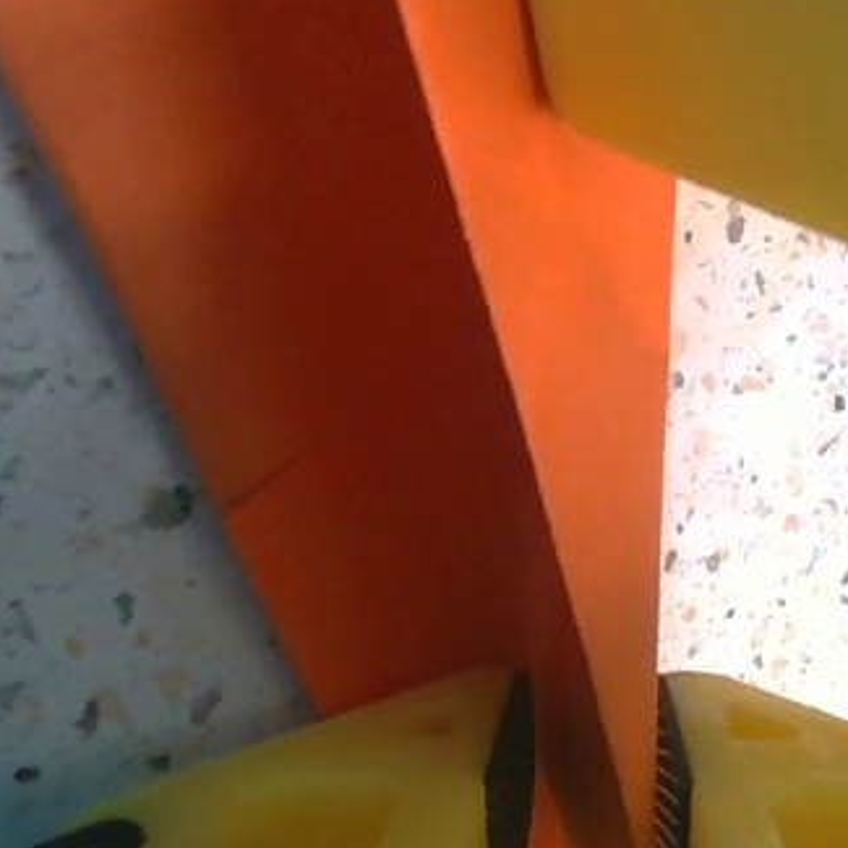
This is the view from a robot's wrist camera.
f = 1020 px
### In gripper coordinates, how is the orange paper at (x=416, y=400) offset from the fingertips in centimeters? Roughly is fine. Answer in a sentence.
To touch the orange paper, the robot must shift its gripper 1 centimeter left, 3 centimeters up and 0 centimeters forward.

